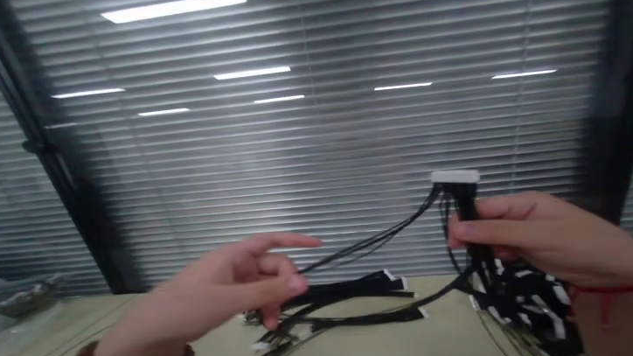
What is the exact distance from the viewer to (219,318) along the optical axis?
0.154 metres

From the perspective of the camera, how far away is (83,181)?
0.598 metres

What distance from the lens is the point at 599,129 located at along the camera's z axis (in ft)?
1.789

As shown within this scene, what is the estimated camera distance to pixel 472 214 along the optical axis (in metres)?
0.181

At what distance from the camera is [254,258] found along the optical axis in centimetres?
19.8

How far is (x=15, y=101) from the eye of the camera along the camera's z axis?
1.827 feet

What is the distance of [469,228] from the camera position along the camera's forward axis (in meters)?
0.174

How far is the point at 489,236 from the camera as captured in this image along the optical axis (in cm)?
16.8

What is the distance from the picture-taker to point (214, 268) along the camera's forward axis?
0.171m
